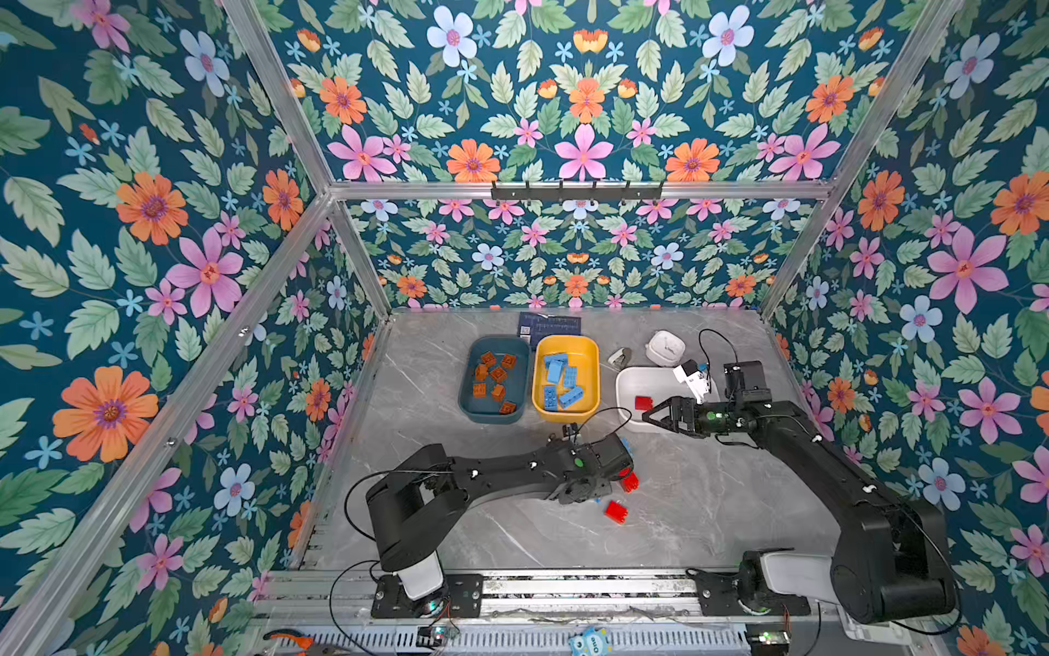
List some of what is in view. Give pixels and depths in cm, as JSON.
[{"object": "red lego", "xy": [613, 510], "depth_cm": 85.3}, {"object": "small grey clip", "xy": [620, 359], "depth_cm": 108.5}, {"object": "white round device", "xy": [665, 349], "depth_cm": 108.6}, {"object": "dark blue card", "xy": [533, 326], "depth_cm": 116.3}]
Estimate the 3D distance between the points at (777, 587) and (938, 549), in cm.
26.3
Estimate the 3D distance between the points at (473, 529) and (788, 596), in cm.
59.2
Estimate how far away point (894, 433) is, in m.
0.817
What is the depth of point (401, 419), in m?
0.996
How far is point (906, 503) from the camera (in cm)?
44.0
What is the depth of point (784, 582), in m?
0.602
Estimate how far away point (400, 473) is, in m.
0.479
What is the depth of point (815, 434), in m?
0.546
